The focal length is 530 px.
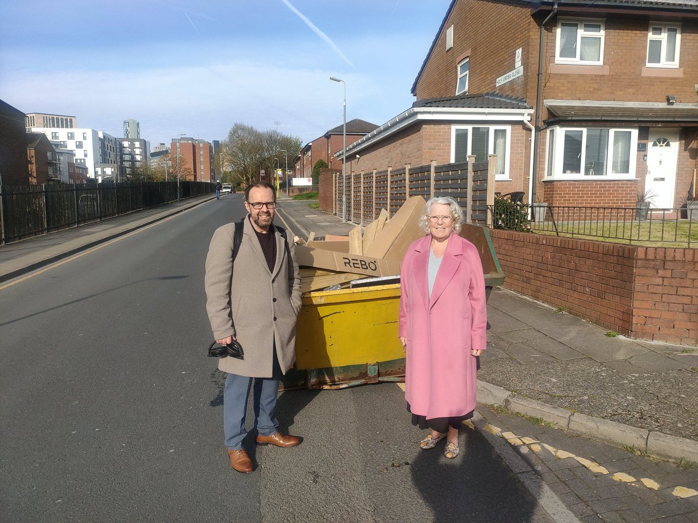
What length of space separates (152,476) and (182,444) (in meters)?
0.43

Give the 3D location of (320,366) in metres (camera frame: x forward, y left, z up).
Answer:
(4.50, 0.25, -0.90)

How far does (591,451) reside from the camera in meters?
3.62

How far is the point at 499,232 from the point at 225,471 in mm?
6530

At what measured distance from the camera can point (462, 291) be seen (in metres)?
3.25

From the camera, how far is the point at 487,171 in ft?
28.8

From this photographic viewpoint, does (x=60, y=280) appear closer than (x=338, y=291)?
No

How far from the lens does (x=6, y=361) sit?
5465mm

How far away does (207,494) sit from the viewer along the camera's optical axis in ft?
10.2

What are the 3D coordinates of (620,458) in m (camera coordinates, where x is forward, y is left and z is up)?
(3.54, -1.82, -1.32)

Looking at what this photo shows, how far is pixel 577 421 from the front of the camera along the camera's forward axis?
3.88 meters

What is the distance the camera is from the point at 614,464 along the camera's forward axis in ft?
11.3

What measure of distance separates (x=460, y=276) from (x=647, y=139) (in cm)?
1551

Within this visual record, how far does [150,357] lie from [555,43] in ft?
50.1

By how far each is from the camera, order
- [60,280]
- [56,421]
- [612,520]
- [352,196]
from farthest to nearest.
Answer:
1. [352,196]
2. [60,280]
3. [56,421]
4. [612,520]

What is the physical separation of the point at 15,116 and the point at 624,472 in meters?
48.2

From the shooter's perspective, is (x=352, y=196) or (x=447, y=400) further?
(x=352, y=196)

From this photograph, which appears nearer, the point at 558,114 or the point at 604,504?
the point at 604,504

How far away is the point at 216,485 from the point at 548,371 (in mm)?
3147

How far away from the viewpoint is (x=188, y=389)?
4.75 m

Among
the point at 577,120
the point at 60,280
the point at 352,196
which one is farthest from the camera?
the point at 352,196

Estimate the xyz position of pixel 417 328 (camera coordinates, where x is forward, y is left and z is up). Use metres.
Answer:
(3.36, -0.44, -0.43)

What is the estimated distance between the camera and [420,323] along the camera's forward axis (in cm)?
335
